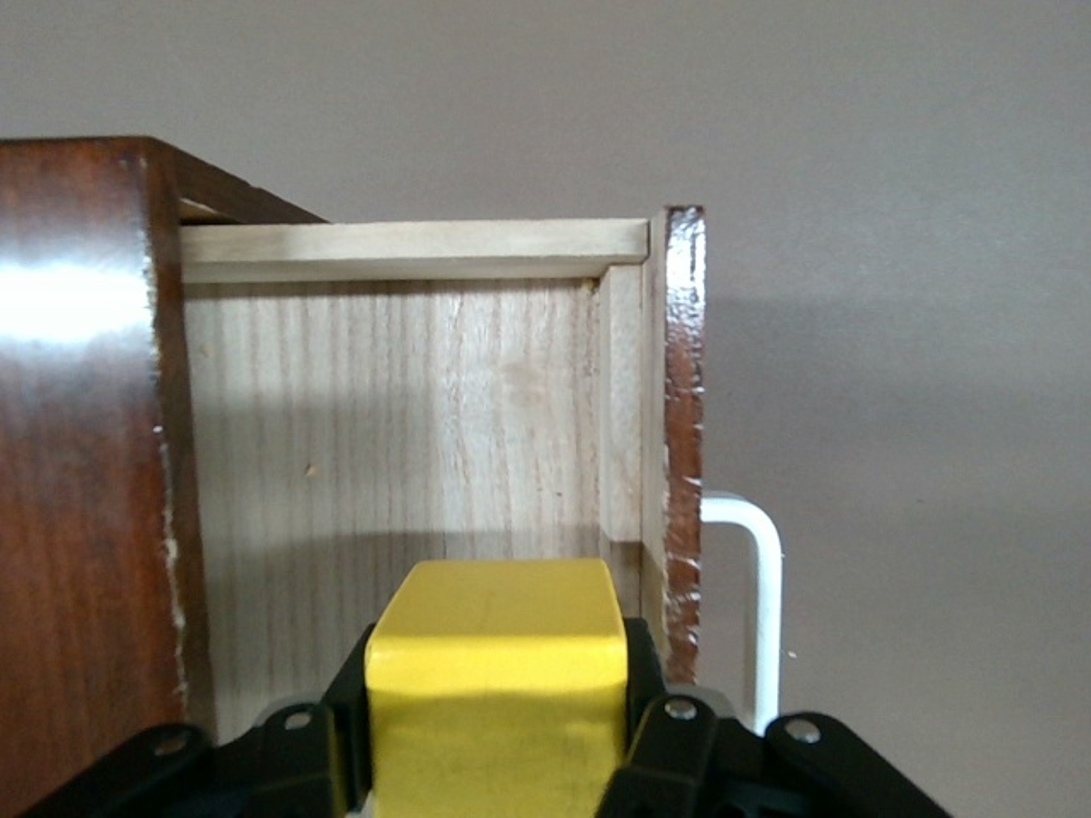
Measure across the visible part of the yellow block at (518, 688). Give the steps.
Actual size: about 5.0 cm
Edges: (365, 688), (626, 688)
Apparent size = 626 - 365 = 261 px
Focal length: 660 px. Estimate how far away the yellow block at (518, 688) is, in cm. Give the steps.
Distance from the camera = focal length * actual size / apparent size = 660 * 5.0 / 261 = 12.6 cm
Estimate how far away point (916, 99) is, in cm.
31.9
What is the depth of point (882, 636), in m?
0.349
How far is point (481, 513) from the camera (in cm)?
18.8
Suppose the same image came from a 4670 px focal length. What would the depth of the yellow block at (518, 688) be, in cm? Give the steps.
Distance from the camera = focal length * actual size / apparent size = 4670 * 5.0 / 261 = 89.5 cm
